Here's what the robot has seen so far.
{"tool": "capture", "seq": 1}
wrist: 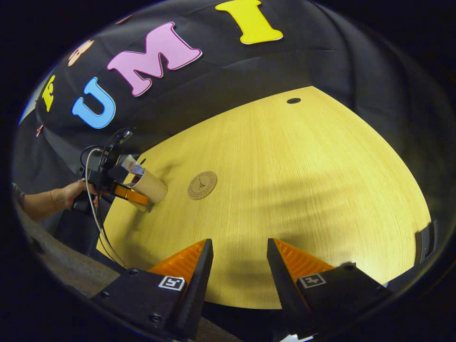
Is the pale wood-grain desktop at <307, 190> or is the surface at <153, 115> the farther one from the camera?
I'd go with the surface at <153, 115>.
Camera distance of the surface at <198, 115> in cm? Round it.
Somewhere near 69 cm.
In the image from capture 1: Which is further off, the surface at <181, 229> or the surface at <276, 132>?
The surface at <276, 132>, by depth.
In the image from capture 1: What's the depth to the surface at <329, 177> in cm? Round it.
23 cm, roughly.
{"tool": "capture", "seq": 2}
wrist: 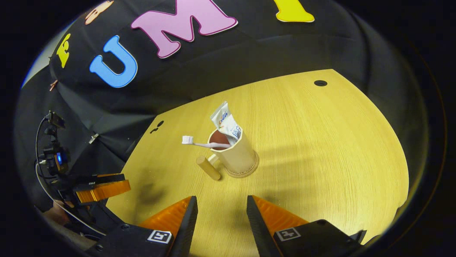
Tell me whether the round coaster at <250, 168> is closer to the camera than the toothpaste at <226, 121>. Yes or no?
no
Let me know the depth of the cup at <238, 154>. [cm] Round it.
Roughly 28 cm.
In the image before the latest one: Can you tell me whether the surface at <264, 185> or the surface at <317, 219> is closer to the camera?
That would be the surface at <317, 219>.
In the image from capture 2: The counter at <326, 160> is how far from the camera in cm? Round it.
Maybe 25 cm.
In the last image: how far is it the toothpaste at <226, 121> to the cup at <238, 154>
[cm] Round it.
The distance is about 8 cm.
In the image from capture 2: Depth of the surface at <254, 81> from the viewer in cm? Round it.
Approximately 63 cm.
